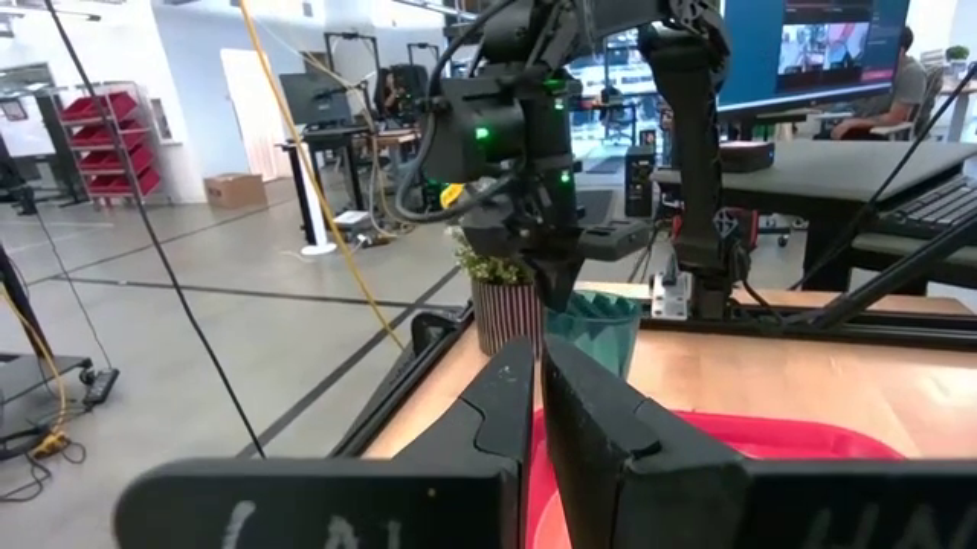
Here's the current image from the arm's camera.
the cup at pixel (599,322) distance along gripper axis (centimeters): 31
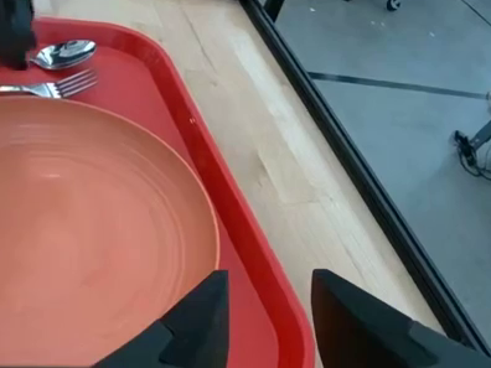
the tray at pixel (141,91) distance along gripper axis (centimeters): 36
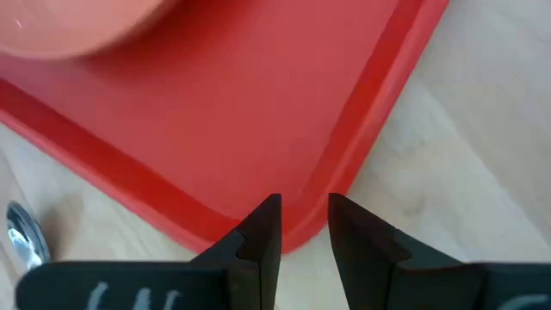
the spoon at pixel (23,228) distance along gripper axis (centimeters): 8
